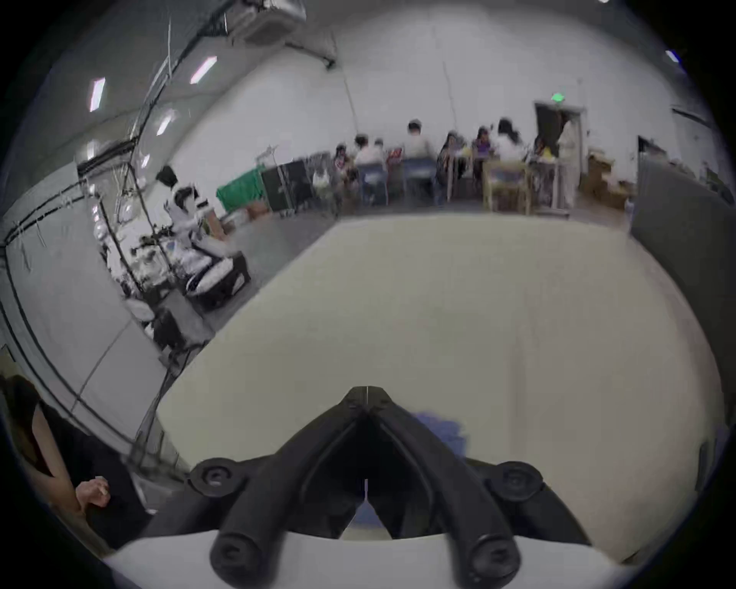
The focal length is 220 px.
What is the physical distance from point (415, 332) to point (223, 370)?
58.3 cm

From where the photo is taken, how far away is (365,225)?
1314 mm

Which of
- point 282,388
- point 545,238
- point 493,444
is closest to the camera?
point 493,444

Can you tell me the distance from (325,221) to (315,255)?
2824 mm

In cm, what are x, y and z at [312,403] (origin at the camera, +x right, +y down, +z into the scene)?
(-12.2, 23.5, 42.8)

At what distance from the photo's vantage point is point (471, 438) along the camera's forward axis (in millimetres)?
300

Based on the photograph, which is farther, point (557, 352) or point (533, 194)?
point (533, 194)

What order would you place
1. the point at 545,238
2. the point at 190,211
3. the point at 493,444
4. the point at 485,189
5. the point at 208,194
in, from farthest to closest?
the point at 208,194
the point at 485,189
the point at 190,211
the point at 545,238
the point at 493,444

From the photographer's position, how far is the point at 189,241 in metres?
1.645

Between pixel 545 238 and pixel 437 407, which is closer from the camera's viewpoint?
pixel 437 407

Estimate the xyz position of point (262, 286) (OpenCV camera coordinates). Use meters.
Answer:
(-1.114, -0.098, 2.122)

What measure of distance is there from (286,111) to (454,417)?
8.053 m

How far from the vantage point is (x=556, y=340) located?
0.392m

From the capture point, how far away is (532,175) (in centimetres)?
245.1

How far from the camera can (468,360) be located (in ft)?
1.415

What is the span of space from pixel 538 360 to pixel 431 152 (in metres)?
2.983

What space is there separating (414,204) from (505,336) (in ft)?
10.913

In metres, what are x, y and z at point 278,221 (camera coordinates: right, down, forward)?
(-2.166, -1.796, 4.809)

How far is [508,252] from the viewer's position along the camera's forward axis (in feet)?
2.406

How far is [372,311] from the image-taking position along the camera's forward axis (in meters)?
0.635

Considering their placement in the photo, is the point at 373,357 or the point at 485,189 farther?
the point at 485,189

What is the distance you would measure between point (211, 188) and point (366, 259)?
30.248 feet

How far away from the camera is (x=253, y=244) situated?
3.705 metres
